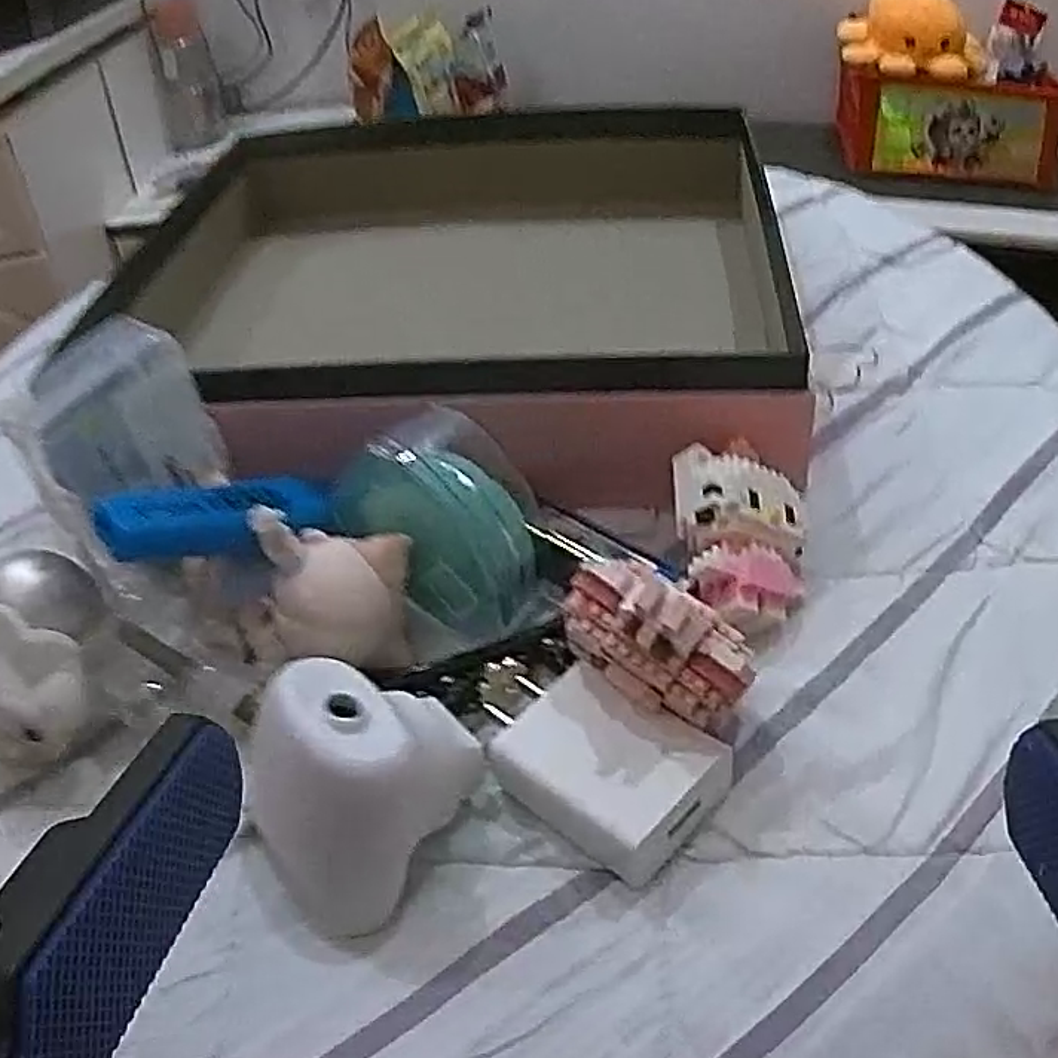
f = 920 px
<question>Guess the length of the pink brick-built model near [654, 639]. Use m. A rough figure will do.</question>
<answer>0.05 m.</answer>
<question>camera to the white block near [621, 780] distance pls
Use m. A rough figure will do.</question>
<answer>0.21 m.</answer>
